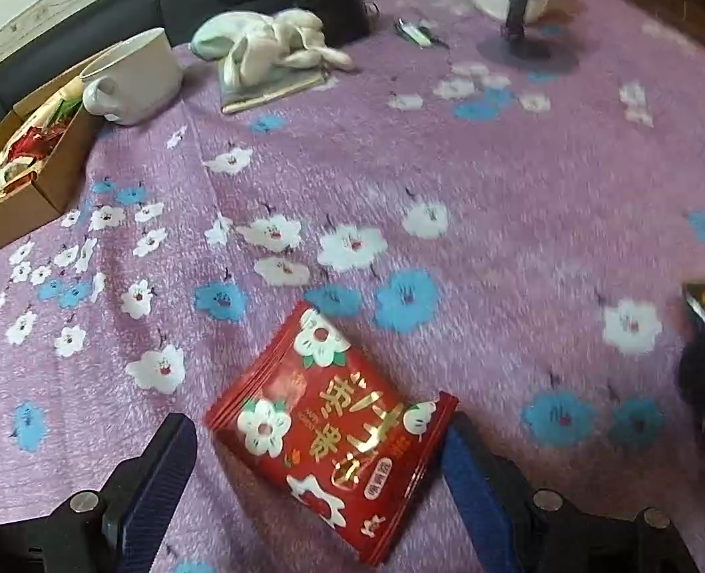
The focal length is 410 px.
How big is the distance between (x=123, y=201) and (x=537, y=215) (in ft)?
0.746

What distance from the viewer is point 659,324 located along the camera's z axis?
0.125 metres

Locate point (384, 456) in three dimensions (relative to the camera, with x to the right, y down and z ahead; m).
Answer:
(0.010, 0.047, 0.108)

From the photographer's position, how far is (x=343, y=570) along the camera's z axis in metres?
0.098

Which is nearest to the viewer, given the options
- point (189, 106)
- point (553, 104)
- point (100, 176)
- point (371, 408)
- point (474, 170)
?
point (371, 408)

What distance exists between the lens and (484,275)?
0.495 ft

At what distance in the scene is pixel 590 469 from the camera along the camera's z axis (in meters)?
0.103

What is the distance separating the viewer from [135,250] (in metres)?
0.190

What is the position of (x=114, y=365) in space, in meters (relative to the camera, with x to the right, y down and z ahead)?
(-0.100, 0.033, 0.151)

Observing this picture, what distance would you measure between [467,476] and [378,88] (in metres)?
0.237

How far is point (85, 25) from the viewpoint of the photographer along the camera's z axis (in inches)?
34.60

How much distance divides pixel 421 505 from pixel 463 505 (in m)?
0.023

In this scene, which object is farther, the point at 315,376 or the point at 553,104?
the point at 553,104

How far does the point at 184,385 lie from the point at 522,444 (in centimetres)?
12.0

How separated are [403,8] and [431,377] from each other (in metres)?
0.366

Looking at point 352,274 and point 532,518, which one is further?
point 352,274

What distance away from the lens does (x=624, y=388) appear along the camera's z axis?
0.115 metres

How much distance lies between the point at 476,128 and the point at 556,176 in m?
0.053

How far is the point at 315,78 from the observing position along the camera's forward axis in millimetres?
263

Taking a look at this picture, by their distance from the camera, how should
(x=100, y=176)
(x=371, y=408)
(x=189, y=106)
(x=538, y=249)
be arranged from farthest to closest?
(x=189, y=106)
(x=100, y=176)
(x=538, y=249)
(x=371, y=408)

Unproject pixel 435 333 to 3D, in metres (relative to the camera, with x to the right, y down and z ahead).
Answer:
(0.029, 0.016, 0.140)

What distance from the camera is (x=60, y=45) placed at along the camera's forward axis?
87.9 centimetres
